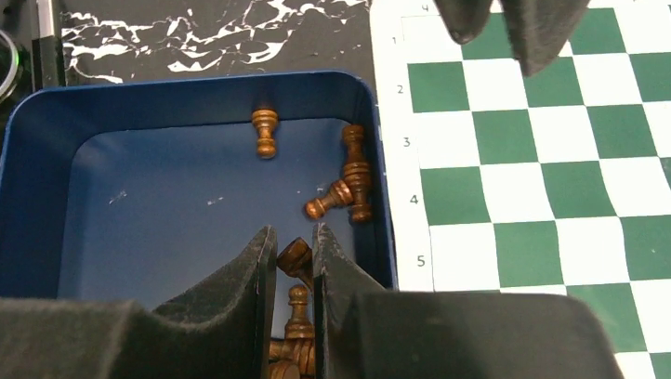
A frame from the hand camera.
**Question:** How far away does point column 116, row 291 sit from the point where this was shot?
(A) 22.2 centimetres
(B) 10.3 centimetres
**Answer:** (A) 22.2 centimetres

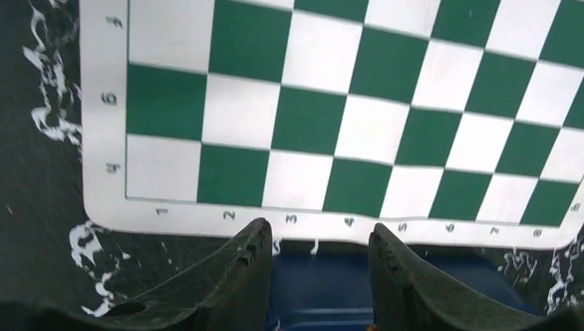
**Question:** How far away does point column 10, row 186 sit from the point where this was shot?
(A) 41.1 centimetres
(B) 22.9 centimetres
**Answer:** (B) 22.9 centimetres

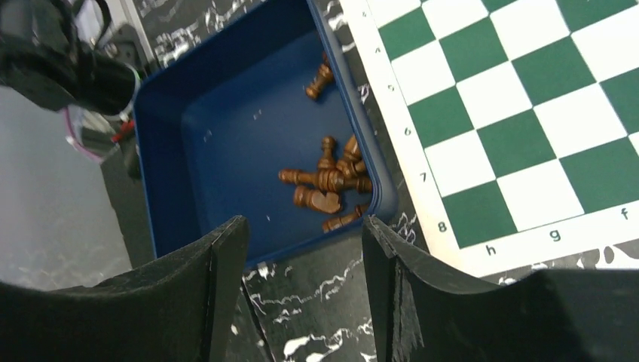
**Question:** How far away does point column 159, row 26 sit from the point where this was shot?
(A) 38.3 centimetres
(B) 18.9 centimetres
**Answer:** (A) 38.3 centimetres

